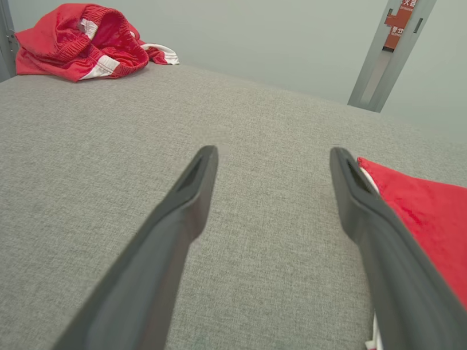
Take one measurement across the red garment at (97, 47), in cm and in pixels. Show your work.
Real size ≈ 9.9 cm
Endpoints: (97, 5), (97, 77)
Size in the image = 77 − 5 = 72 px
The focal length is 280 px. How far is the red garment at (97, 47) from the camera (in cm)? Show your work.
Depth = focal length × real size / size in the image = 280 × 9.9 / 72 = 38.5 cm
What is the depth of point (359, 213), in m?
0.078
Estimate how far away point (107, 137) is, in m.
0.274
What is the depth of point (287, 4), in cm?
65.7
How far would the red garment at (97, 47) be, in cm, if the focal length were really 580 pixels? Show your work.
Depth = focal length × real size / size in the image = 580 × 9.9 / 72 = 79.8 cm
